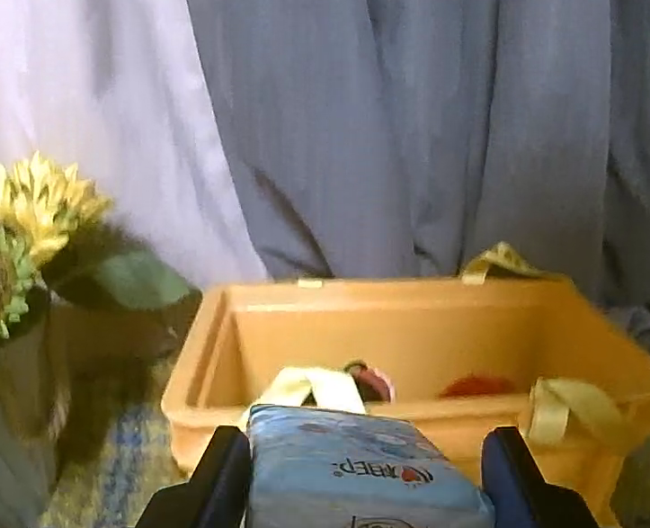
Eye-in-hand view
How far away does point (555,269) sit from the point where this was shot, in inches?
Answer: 17.6 in.
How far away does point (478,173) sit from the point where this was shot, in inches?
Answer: 17.3 in.
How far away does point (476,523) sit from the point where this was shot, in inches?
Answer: 3.7 in.
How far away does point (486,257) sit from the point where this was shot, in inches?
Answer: 16.7 in.
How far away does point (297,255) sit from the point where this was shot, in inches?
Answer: 20.4 in.
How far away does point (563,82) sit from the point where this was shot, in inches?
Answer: 14.8 in.
